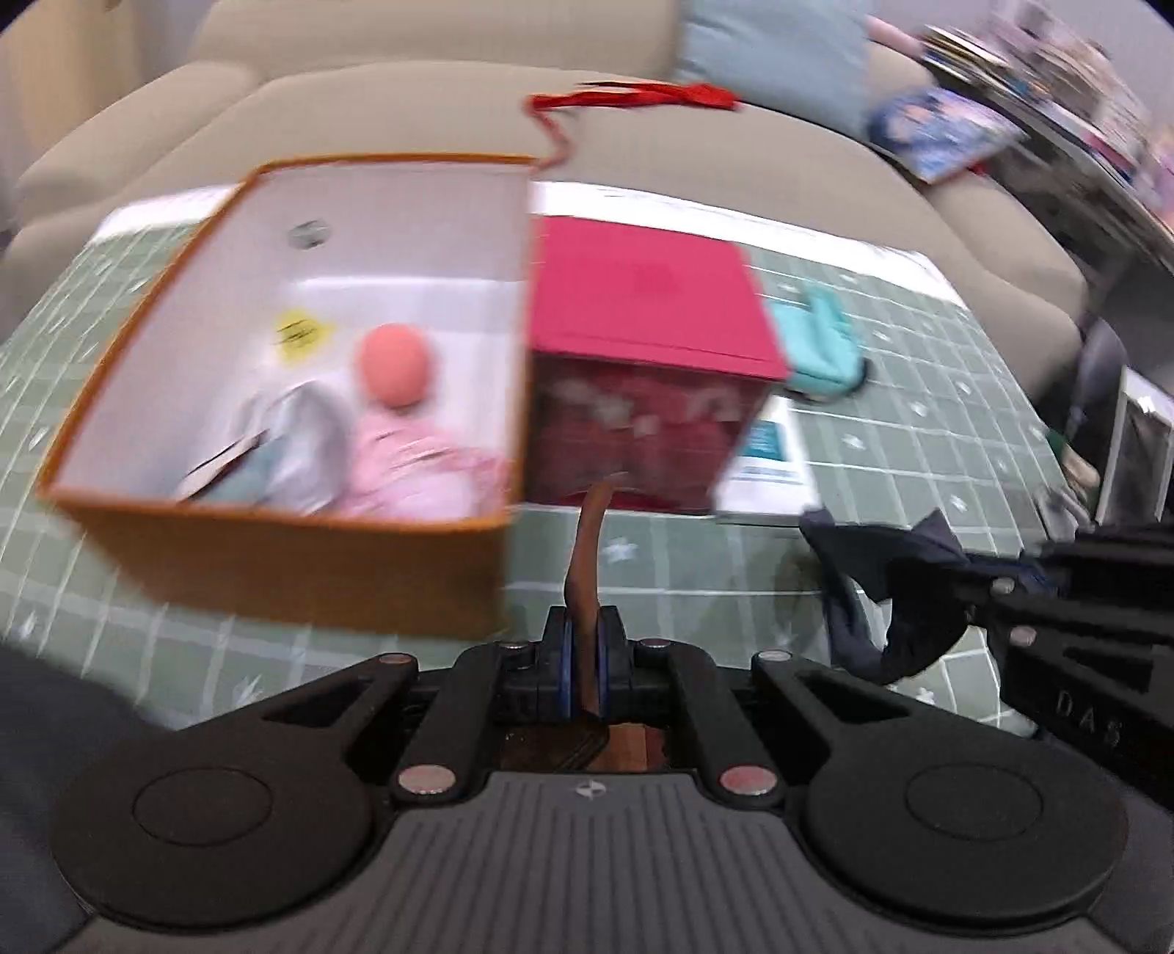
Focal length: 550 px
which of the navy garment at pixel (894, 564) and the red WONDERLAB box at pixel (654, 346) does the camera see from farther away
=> The red WONDERLAB box
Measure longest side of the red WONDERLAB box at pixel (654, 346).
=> Around 15 centimetres
